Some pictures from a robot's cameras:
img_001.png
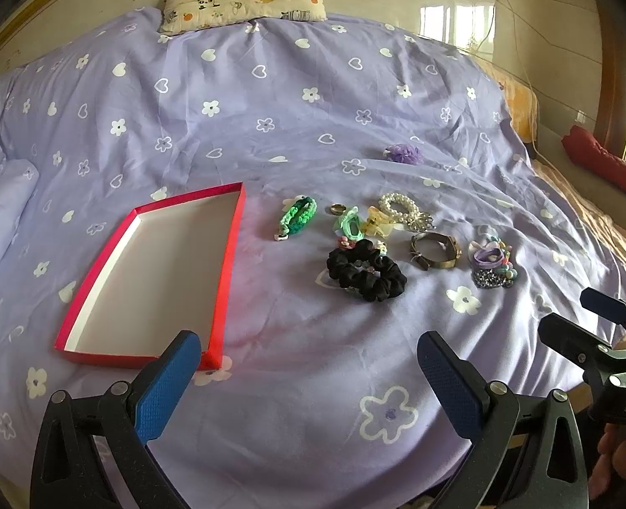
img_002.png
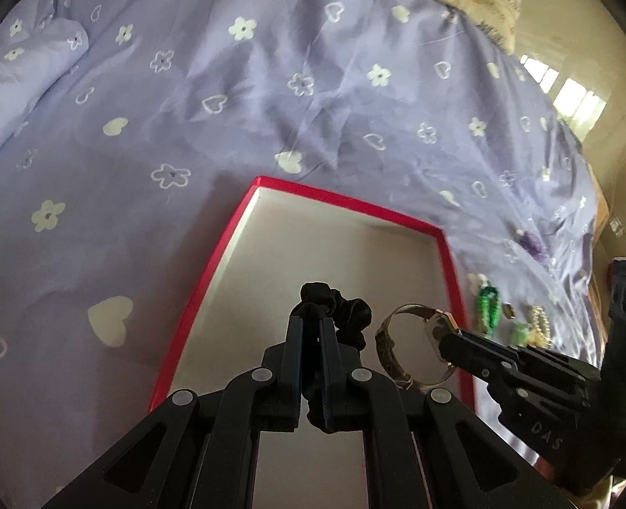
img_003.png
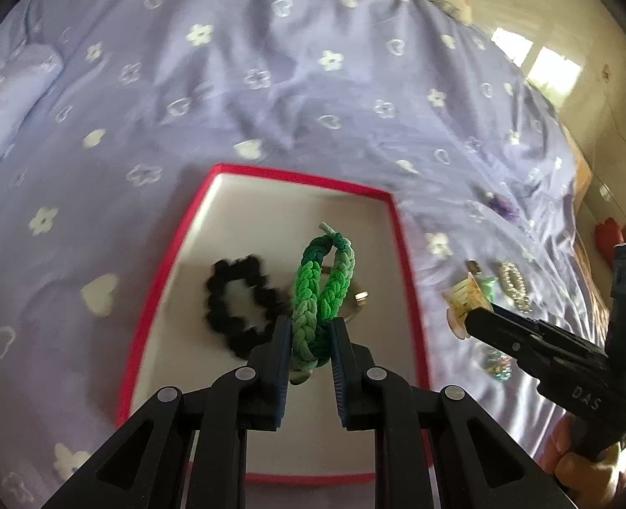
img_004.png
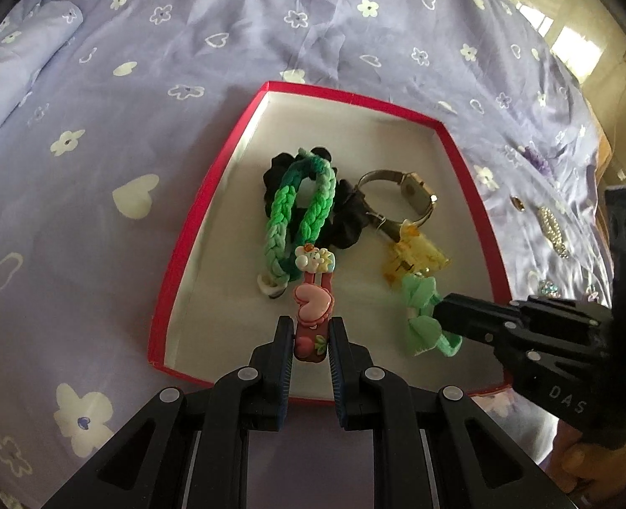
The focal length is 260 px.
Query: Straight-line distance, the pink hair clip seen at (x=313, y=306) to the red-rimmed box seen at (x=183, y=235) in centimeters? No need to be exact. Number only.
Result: 8
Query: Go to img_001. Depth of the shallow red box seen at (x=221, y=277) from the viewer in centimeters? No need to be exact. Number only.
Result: 23
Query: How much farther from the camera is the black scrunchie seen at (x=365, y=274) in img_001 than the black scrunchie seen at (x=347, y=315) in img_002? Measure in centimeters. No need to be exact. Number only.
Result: 10
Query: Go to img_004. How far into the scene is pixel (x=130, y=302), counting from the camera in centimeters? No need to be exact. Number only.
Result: 11
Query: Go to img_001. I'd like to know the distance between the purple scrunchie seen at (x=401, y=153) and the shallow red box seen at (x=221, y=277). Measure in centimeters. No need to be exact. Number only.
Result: 41
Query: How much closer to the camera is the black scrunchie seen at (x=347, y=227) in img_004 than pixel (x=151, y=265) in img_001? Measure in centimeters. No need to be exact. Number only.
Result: 13
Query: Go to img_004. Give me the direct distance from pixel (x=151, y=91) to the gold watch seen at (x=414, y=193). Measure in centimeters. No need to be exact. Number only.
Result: 29
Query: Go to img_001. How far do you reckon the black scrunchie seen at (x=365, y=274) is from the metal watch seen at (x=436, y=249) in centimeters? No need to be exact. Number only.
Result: 13
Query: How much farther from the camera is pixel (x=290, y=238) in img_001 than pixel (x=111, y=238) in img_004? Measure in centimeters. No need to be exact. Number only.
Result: 19
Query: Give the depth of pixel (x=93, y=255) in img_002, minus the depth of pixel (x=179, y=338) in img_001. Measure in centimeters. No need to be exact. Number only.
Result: 6
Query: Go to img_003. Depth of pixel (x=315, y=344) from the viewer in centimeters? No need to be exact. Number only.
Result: 11
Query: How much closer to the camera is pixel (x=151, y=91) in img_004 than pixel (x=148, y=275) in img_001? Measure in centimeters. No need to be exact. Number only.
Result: 7
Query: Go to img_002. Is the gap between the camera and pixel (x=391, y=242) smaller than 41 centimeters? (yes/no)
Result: yes
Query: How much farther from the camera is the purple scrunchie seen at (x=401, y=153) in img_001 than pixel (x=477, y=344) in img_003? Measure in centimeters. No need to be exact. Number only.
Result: 24
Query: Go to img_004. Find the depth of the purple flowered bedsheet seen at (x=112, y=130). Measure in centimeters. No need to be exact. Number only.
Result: 17
